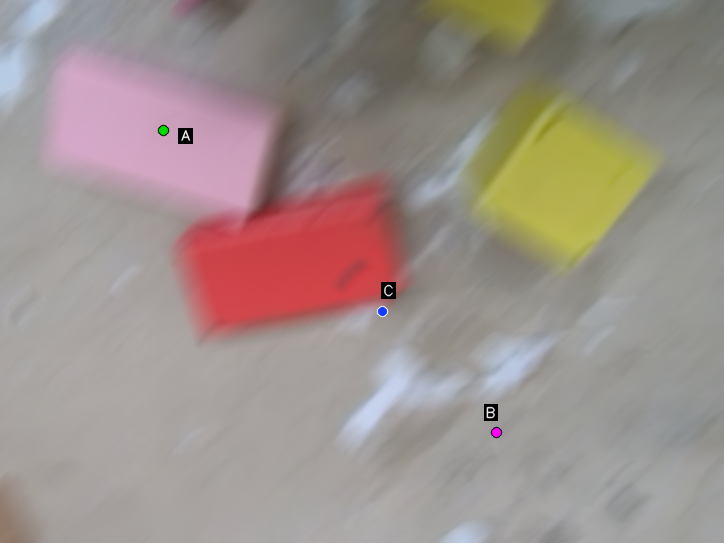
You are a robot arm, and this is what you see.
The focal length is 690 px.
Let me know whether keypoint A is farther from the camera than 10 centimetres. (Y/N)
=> Y
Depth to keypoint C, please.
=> I'd say 21.9 centimetres.
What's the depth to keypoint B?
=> Maybe 23.5 centimetres.
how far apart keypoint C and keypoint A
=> Estimated: 8.5 centimetres.
